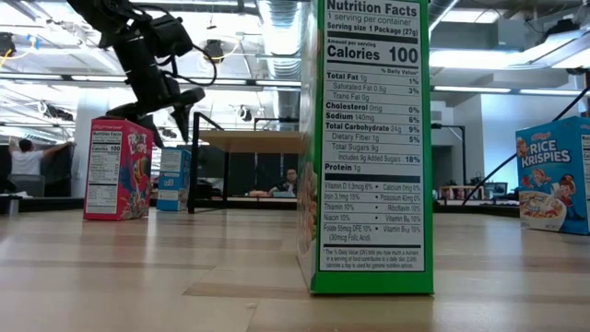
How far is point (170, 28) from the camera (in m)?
0.566
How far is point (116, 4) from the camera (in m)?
0.490
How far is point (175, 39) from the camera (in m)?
0.567
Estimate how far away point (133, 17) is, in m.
0.507
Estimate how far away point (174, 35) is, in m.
0.566
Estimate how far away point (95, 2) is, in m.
0.475
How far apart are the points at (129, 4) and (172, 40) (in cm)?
8.5
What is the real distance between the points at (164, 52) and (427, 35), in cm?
45.2
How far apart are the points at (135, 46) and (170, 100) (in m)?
0.106
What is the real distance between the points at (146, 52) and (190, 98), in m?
0.108
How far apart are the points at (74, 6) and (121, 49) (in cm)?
9.5
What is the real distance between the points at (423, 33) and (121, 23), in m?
0.483
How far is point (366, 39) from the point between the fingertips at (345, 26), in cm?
3.6
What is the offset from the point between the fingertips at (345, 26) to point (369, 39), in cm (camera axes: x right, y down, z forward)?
3.5, 1.2, 1.2
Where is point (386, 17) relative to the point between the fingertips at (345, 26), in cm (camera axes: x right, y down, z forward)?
6.1, -2.0, 1.7
